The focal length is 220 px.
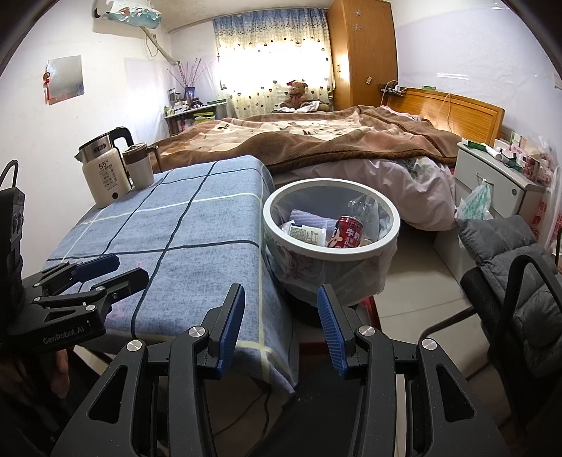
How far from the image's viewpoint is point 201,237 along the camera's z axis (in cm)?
33.4

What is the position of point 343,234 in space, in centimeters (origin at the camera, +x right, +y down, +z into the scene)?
(10.6, -0.4, 35.1)

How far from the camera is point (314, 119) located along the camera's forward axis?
5.736 feet

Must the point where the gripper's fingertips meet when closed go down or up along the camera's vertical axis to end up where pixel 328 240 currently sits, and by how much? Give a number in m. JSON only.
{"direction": "up", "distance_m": 0.030}

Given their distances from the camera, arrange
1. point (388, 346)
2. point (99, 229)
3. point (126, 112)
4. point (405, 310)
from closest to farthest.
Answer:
point (388, 346)
point (99, 229)
point (405, 310)
point (126, 112)

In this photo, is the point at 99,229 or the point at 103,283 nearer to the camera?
the point at 103,283

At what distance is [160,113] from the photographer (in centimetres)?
206.8

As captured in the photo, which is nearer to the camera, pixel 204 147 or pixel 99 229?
pixel 99 229

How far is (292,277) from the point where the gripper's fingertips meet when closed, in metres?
0.212

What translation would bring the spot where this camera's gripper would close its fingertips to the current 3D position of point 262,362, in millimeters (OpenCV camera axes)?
(-18, 90, 63)

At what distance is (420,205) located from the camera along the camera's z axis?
0.755m

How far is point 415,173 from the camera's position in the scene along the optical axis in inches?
29.51

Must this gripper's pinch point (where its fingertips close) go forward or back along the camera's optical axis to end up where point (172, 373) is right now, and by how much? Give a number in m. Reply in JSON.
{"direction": "back", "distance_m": 0.074}

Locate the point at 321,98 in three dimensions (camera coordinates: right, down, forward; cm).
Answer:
(54.6, -182.0, 239.6)

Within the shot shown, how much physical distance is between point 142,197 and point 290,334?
1.673 ft

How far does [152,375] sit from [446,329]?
0.939 meters

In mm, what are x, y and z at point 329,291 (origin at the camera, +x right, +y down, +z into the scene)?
(26, 29, 111)

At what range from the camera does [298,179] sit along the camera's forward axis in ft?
2.641

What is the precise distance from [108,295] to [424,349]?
185 mm

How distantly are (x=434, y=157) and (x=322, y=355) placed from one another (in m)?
0.918

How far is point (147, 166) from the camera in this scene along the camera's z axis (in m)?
0.552

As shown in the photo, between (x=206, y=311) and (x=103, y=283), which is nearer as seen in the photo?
(x=103, y=283)

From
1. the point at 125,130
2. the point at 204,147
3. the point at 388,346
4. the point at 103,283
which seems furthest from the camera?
the point at 204,147

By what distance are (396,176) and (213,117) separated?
7.696ft

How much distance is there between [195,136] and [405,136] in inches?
54.44

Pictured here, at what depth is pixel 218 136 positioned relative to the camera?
1.338m

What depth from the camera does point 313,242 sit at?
343 mm
